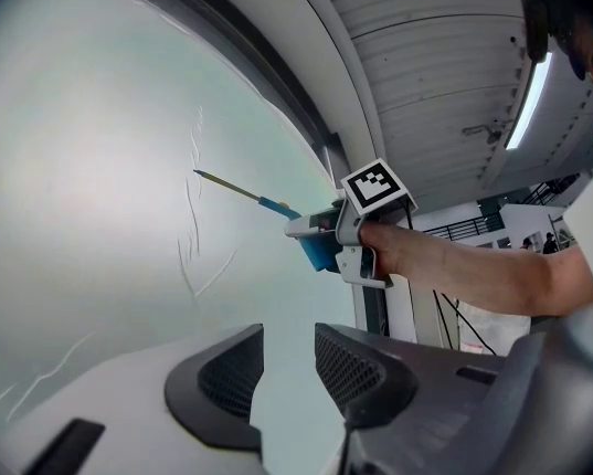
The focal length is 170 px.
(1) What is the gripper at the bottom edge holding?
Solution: It isn't holding anything; its black jaws are open and empty.
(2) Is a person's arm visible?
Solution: Yes, on the right.
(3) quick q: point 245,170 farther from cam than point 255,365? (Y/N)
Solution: Y.
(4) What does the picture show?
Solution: Open black gripper jaws face a pale, streaked surface while a person's arm on the right reaches in with a device bearing a black-and-white marker and a blue-handled tool, under a ceiling with a bright tube light.
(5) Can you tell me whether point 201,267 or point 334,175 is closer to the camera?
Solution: Point 201,267.
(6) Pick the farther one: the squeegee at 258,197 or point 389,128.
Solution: Point 389,128.
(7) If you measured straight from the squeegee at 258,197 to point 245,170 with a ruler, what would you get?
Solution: 5.9 centimetres.
